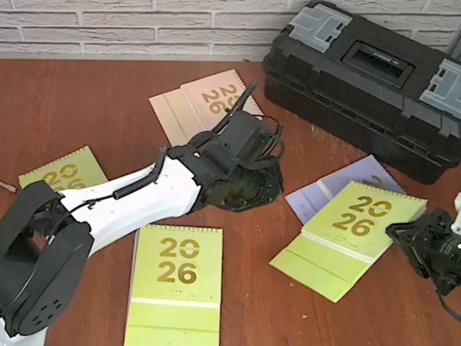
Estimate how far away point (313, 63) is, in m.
1.005
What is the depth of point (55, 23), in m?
1.201
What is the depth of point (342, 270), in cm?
76.7
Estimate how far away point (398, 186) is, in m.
1.005
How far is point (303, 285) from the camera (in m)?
0.755
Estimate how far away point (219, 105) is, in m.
1.131
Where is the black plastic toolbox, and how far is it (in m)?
(409, 106), 0.928 m
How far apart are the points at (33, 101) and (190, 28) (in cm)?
40.1
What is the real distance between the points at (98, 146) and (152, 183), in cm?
48.5
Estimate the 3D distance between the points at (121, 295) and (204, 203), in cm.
33.0
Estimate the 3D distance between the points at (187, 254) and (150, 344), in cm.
15.5
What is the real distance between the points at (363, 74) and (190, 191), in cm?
51.9
